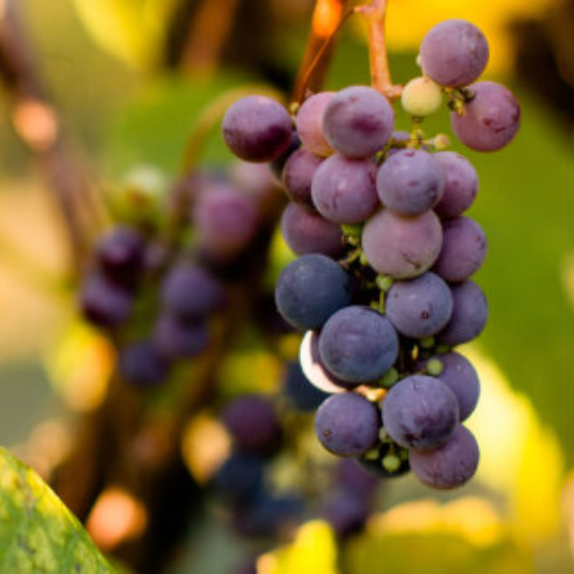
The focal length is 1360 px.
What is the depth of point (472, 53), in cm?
29.0
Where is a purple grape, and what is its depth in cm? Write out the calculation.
Location: (420, 412)
Edge pixels: (382, 416), (456, 409)
Apparent span = sqrt((456 - 382)**2 + (416 - 409)**2) = 74 px
Physical span ~ 1.6 cm
Distance from the camera = focal length * physical span / apparent span = 1360 * 1.6 / 74 = 29.4 cm
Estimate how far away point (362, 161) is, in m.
0.298
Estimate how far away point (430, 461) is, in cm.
30.5
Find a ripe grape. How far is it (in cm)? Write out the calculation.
Location: (402, 243)
Edge pixels: (362, 245), (439, 242)
Apparent span = sqrt((439 - 362)**2 + (245 - 242)**2) = 77 px
Physical span ~ 1.7 cm
Distance from the camera = focal length * physical span / apparent span = 1360 * 1.7 / 77 = 30.0 cm
